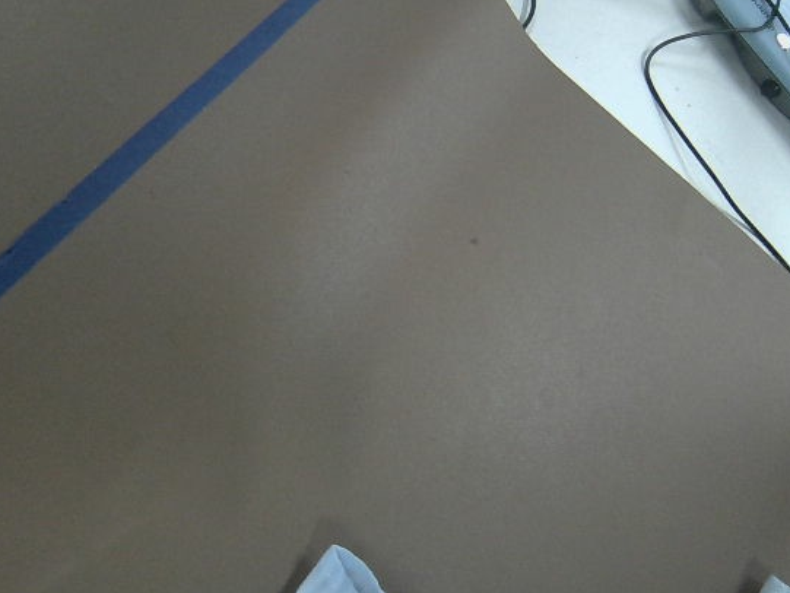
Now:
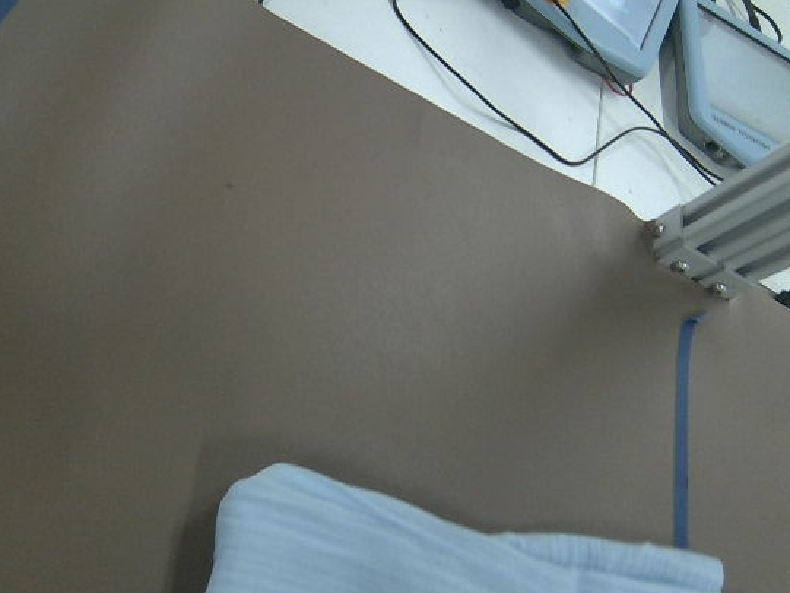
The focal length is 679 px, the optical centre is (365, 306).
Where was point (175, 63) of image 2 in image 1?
[446, 99]
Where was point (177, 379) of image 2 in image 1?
[385, 441]
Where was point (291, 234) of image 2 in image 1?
[527, 307]
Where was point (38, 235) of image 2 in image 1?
[282, 254]
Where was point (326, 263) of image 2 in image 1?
[557, 347]
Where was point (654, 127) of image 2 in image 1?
out of view
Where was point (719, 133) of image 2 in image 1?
out of view
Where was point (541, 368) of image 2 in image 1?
[767, 524]
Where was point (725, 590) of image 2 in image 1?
out of view
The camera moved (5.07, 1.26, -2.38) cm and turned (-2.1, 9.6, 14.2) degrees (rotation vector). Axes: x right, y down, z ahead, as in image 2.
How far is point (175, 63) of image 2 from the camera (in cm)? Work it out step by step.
In image 1: (446, 99)
Lens distortion: small
With the camera's turn undone = (446, 99) rotated by (2.1, -9.6, -14.2) degrees = (276, 72)
Parallax in x = 276 - 175 = 101 px
Pixels from centre = 276 - 365 = -89 px
Depth = (focal length · move right - pixels from centre · move ahead) / parallax = (679 · 5.07 - (-89) · (-2.38)) / 101 = (3442.53 - 211.82) / 101 = 3230.71 / 101 = 32.0 cm
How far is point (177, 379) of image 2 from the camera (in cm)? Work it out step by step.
In image 1: (385, 441)
Lens distortion: small
With the camera's turn undone = (385, 441) rotated by (2.1, -9.6, -14.2) degrees = (302, 421)
Parallax in x = 302 - 177 = 125 px
Pixels from centre = 302 - 365 = -63 px
Depth = (focal length · move right - pixels from centre · move ahead) / parallax = (679 · 5.07 - (-63) · (-2.38)) / 125 = (3442.53 - 149.94) / 125 = 3292.59 / 125 = 26.3 cm
